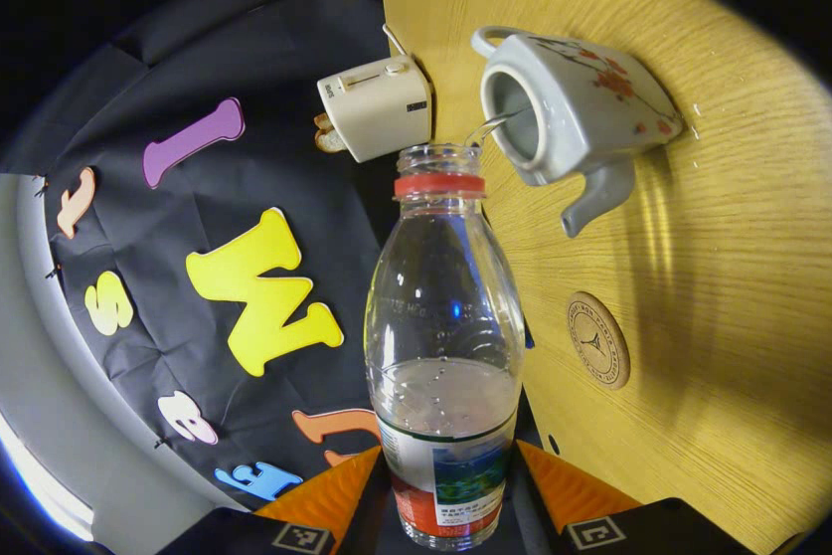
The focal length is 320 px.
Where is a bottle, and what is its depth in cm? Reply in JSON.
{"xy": [442, 303], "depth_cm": 9.0}
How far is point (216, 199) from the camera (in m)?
0.523
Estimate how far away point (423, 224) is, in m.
0.092
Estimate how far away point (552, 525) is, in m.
0.070
